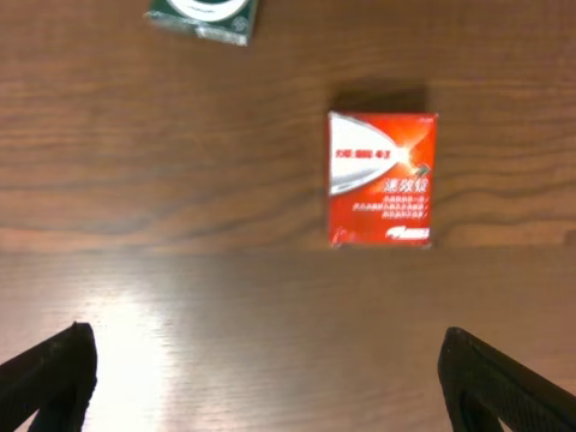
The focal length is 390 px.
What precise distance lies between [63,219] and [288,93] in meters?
0.18

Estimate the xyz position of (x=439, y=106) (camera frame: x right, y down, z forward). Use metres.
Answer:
(0.110, -0.080, 0.288)

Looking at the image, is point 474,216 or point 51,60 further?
point 474,216

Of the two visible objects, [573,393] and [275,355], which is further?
[573,393]

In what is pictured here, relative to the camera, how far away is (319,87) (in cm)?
27.6

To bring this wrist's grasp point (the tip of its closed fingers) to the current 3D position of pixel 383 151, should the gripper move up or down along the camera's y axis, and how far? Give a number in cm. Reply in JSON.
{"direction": "up", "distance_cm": 7.6}

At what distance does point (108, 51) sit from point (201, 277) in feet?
0.56

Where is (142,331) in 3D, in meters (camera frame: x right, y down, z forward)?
(-0.111, 0.088, 0.291)

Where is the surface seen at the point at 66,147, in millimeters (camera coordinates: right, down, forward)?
(-154, -48, 262)

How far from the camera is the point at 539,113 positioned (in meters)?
0.30

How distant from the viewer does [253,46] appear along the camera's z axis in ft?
0.87

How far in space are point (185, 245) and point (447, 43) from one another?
237 mm

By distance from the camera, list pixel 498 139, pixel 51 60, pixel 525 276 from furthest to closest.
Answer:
pixel 525 276
pixel 498 139
pixel 51 60

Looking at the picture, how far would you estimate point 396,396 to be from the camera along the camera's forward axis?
326 mm

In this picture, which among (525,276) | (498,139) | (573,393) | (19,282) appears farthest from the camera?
(573,393)

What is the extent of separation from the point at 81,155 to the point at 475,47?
29.1 centimetres

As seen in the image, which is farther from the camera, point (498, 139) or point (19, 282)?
point (498, 139)

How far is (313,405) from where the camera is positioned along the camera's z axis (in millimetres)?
318

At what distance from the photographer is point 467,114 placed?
0.29 metres

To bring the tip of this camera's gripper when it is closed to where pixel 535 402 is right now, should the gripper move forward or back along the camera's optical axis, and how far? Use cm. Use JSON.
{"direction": "back", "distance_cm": 3.0}

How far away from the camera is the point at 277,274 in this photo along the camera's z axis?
0.969 feet

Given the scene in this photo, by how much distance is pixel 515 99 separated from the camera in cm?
29.4

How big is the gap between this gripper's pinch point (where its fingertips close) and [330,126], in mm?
189

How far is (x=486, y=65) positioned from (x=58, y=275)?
348 mm

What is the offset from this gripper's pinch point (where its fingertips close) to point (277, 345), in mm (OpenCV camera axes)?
(-3, 67, 211)

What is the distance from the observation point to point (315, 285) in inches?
11.83

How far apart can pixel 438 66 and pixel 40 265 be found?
0.32 meters
